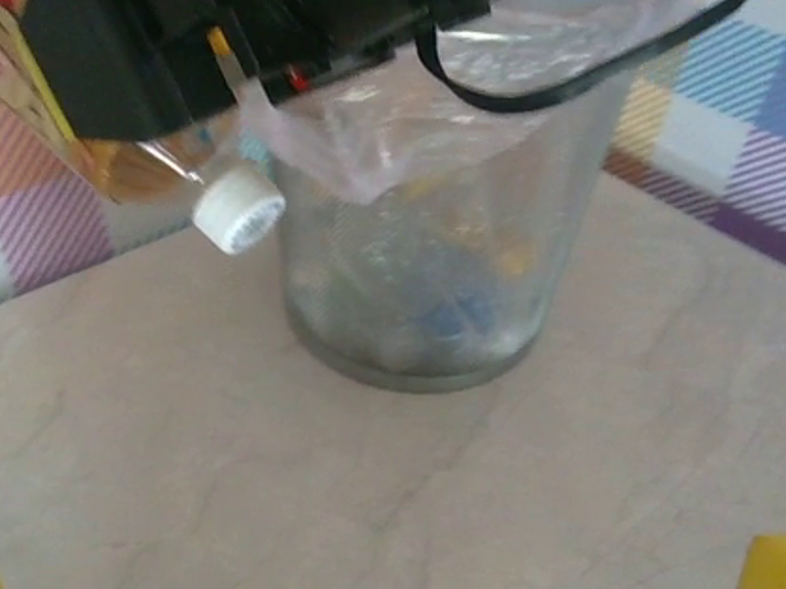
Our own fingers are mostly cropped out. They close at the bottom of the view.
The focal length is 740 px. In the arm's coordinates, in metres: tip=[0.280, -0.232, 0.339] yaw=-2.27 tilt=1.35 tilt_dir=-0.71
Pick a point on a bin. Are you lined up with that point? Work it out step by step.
Bin: pixel (420, 277)
Where the gripper would land if it went straight down: below the picture
Offset right in the picture ≈ 0.046 m
Offset up in the picture ≈ 0.323 m
Picture right, in the arm's axes = (cos(yaw), sin(yaw)) = (cos(-2.27), sin(-2.27)) = (-0.644, -0.765)
Picture up, in the arm's axes = (-sin(yaw), cos(yaw)) = (0.765, -0.644)
Move = offset right × picture right + offset up × picture up = 0.046 × (-0.644, -0.765) + 0.323 × (0.765, -0.644) = (0.217, -0.243) m
Target = tip + move = (0.280, -0.232) + (0.217, -0.243) = (0.497, -0.475) m
Distance to move = √(0.217² + (-0.243)²) = 0.326 m
Lined up (within 0.02 m)? 0.326 ≥ 0.02, so no
